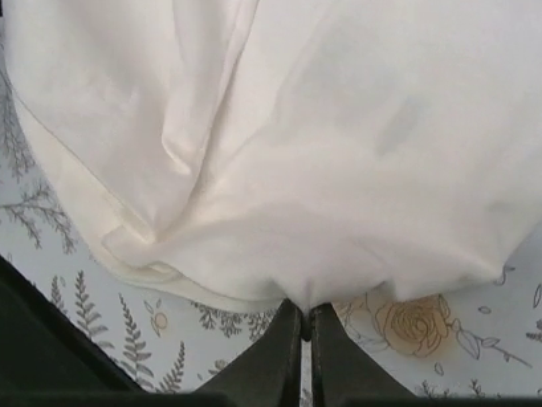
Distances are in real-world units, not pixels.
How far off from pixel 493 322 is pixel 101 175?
0.507 feet

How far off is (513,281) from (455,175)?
44 mm

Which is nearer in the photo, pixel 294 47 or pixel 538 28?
pixel 538 28

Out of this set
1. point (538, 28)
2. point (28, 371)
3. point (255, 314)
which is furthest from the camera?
point (28, 371)

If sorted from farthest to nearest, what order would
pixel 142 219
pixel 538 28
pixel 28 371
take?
pixel 28 371, pixel 142 219, pixel 538 28

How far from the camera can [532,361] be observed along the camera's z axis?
6.98 inches

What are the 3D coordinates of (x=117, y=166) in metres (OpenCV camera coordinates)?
(-0.057, -0.014, 0.201)

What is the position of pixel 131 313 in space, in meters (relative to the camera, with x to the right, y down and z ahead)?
(-0.070, 0.056, 0.266)

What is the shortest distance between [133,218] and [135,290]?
0.254 ft

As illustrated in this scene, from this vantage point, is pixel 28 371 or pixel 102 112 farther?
pixel 28 371

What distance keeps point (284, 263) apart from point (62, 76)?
108 millimetres

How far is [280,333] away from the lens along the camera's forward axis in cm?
10.8

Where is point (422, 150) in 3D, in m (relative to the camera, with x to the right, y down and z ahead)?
(0.055, -0.019, 0.186)

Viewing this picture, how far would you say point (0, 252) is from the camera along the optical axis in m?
0.31

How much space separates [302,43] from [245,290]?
0.10 metres

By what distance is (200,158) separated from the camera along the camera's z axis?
8.46 inches

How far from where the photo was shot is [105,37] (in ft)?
0.68

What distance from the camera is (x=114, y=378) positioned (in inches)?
10.85

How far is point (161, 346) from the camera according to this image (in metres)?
0.26

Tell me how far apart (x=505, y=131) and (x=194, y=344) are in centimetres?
16.6

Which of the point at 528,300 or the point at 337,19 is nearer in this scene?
the point at 528,300

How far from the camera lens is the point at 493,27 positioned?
0.18 metres

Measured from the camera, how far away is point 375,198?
0.19 meters
